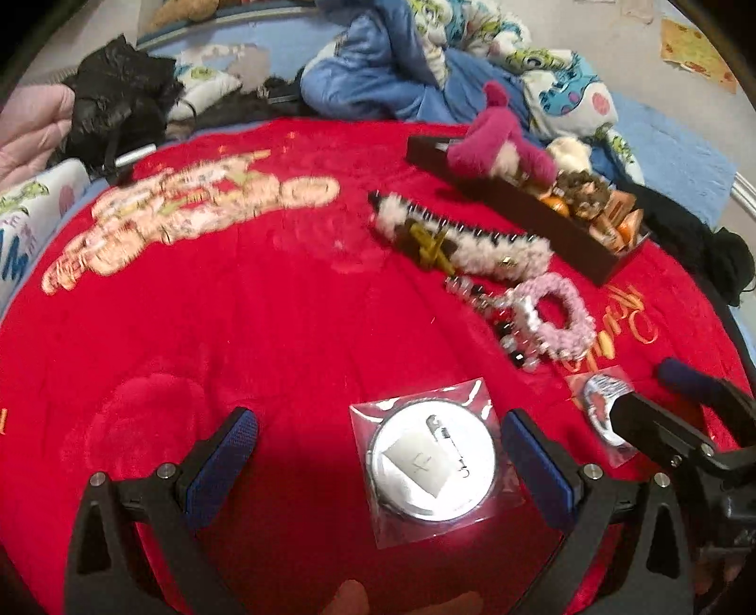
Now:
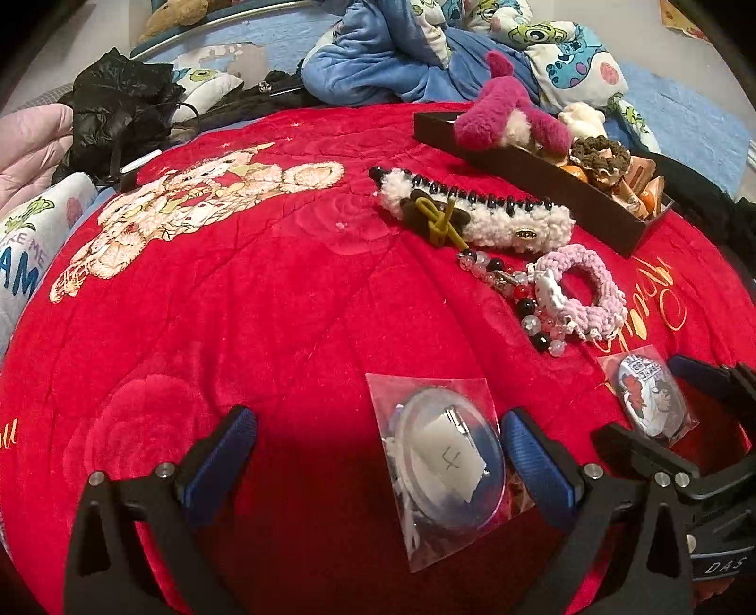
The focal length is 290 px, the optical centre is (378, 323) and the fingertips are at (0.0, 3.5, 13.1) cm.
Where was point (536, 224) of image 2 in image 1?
[517, 255]
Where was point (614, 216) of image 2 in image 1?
[589, 249]
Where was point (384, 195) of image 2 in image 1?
[380, 220]
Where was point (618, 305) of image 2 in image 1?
[586, 330]
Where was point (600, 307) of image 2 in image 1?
[571, 331]
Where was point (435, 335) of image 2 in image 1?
[425, 350]
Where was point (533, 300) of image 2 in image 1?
[510, 323]
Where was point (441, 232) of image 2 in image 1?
[431, 258]
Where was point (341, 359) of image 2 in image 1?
[340, 368]
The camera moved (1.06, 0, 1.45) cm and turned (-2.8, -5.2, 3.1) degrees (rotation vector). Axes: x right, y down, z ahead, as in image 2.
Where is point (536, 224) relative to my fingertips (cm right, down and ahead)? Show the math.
Same point in image 1: (517, 255)
Lens distortion: too large to triangulate
Estimated depth ≈ 14.5 cm
Right of the camera ≈ 9.3 cm
Down from the camera ≈ -5.8 cm
Offset = (right, down, depth) - fingertips = (9.3, -5.8, 14.5) - (0.0, 3.5, 13.1) = (9.3, -9.3, 1.4) cm
Is that point where the fingertips would close? no
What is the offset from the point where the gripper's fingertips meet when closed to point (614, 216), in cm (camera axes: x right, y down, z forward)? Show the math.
Same point in image 1: (589, 249)
Lens distortion: too large to triangulate
Estimated depth ≈ 16.0 cm
Right of the camera ≈ 18.5 cm
Down from the camera ≈ -8.4 cm
Offset = (right, down, depth) - fingertips = (18.5, -8.4, 16.0) - (0.0, 3.5, 13.1) = (18.5, -11.9, 2.9) cm
Is that point where the fingertips would close? no
